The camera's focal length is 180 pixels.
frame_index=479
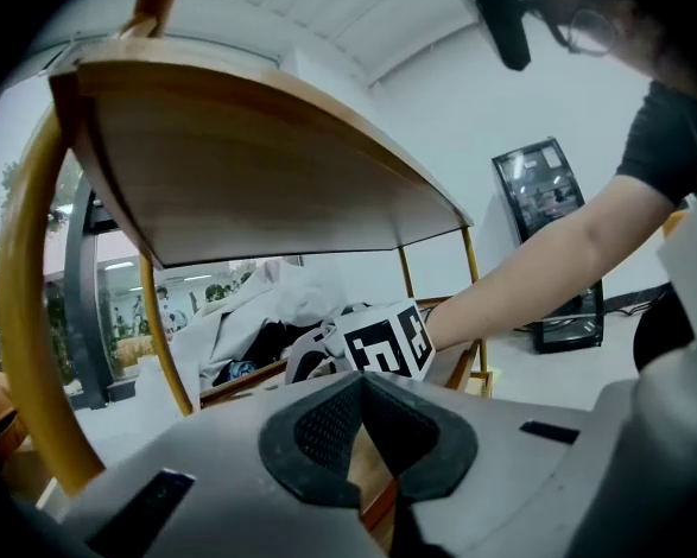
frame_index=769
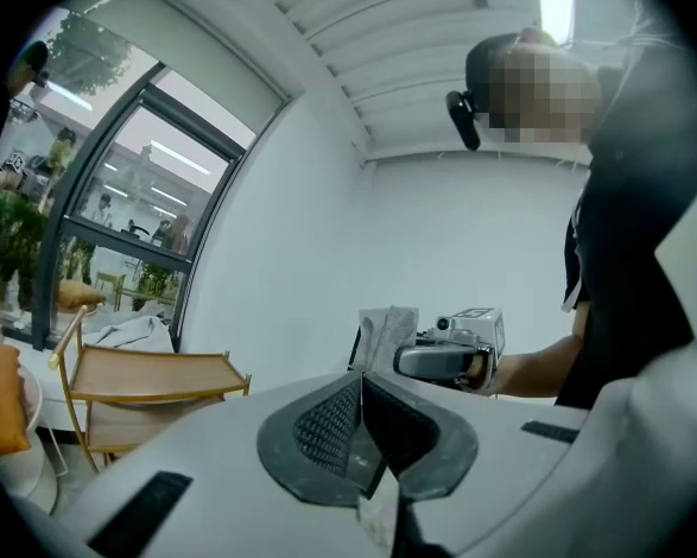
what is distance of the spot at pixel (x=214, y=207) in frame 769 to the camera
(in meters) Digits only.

0.977

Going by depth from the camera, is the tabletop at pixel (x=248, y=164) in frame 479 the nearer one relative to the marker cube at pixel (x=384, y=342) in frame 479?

yes

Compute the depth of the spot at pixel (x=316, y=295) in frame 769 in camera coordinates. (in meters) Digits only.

1.506

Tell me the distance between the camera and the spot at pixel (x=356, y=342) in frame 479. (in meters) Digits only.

0.151

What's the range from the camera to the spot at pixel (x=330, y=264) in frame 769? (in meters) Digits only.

1.616

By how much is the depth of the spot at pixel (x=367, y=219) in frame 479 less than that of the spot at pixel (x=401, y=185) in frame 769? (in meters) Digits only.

1.317

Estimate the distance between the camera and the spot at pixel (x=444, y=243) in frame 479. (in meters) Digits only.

1.176

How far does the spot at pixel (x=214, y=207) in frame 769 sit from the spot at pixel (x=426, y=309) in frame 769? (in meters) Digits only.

1.593

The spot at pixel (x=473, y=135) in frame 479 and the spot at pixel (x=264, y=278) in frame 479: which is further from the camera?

spot at pixel (x=473, y=135) in frame 479

